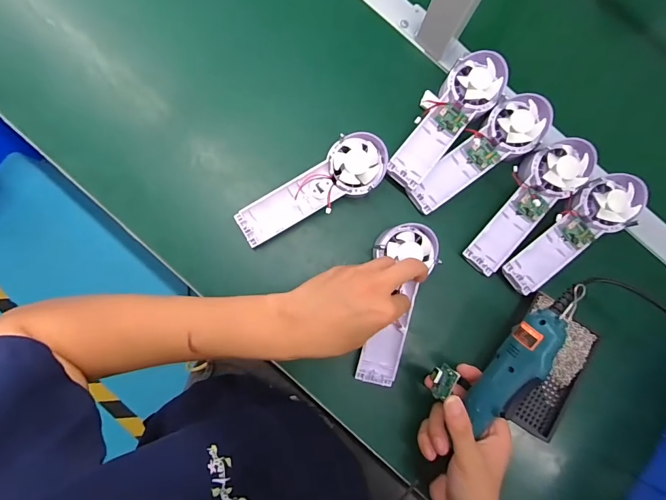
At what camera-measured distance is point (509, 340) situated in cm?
36.4

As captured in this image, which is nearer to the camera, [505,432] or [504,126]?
[505,432]

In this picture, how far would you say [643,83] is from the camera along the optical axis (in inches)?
42.56

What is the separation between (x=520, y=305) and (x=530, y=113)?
21.7 centimetres

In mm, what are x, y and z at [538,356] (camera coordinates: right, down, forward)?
(184, 95, 342)

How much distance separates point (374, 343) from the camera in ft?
1.40

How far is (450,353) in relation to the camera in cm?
45.2

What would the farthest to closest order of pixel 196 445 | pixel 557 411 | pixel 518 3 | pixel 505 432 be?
pixel 518 3, pixel 557 411, pixel 505 432, pixel 196 445

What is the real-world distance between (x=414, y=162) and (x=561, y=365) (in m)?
0.28

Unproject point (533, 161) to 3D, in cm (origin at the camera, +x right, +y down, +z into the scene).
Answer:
(22.9, -10.1, 43.5)

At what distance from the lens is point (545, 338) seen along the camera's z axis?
1.119 feet

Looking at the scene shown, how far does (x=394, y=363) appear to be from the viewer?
1.363 feet

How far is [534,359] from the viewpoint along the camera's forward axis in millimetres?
343

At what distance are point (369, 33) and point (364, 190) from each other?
0.22 m

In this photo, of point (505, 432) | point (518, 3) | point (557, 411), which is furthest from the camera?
point (518, 3)

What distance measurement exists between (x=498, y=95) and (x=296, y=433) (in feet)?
1.47

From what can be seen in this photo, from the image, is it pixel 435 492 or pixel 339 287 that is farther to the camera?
pixel 435 492

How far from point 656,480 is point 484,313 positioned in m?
0.24

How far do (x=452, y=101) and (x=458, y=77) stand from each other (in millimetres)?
25

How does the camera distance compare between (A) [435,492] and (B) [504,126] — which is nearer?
(A) [435,492]

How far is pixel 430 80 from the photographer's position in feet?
1.55

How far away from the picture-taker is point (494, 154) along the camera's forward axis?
0.44 meters

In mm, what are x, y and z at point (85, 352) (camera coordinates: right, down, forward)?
(-199, 83, 310)
